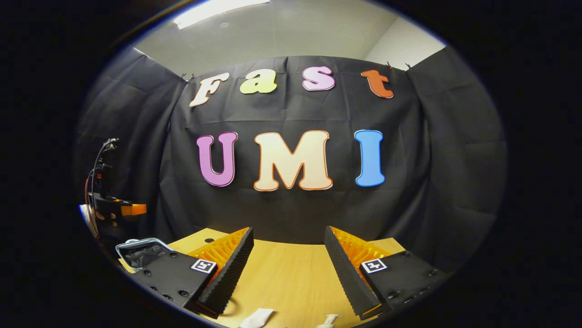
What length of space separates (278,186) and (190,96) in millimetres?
1034

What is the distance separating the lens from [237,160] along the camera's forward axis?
699mm

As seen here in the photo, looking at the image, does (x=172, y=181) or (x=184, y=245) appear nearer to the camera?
(x=184, y=245)

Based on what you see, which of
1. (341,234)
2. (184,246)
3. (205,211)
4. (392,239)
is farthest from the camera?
(205,211)

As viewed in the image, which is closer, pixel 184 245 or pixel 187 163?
pixel 184 245

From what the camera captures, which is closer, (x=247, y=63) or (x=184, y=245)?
(x=184, y=245)

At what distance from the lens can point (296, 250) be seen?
0.584 meters

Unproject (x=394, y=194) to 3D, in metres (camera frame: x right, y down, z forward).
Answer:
(0.529, 0.155, 0.600)

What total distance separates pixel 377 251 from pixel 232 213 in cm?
76.7

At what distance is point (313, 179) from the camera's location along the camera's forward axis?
661mm

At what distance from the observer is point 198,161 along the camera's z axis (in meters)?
0.726

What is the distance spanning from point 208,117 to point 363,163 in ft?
3.020

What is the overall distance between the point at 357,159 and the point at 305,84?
56.1 centimetres

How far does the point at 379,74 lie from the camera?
0.654 m

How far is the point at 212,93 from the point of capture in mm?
761

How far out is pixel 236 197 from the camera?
701mm

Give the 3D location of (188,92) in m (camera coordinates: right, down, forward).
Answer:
(-0.830, -0.686, 0.796)

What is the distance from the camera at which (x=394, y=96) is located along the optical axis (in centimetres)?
62.4

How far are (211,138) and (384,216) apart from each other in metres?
1.060

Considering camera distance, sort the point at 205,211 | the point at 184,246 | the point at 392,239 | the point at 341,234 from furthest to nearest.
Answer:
the point at 205,211 → the point at 392,239 → the point at 184,246 → the point at 341,234

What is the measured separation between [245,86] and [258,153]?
51.8 cm

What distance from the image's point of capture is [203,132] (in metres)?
0.726

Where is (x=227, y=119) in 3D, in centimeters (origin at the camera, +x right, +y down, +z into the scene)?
(-36.1, -30.5, 71.6)
